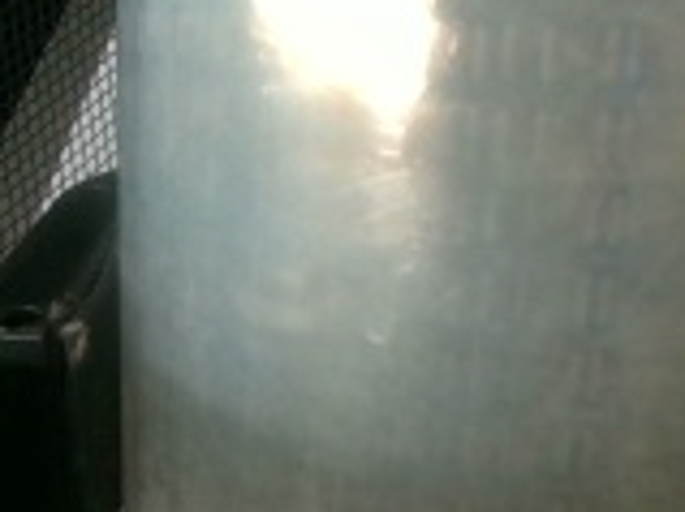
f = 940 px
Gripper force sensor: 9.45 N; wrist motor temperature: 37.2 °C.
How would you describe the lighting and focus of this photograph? The photograph is blurry, with an overexposed bright glare near the top.
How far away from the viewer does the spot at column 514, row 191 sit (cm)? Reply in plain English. Close to 5.9 cm.
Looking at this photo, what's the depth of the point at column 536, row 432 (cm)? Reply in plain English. Roughly 6.4 cm.
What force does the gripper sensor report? The gripper force sensor reports 9.45 N.
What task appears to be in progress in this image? The task cannot be determined, because a blurry, pale surface fills most of the view.
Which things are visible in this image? A pale greyish surface with a bright glare, a dark object at the lower left, and a mesh-like pattern at the upper left are visible.
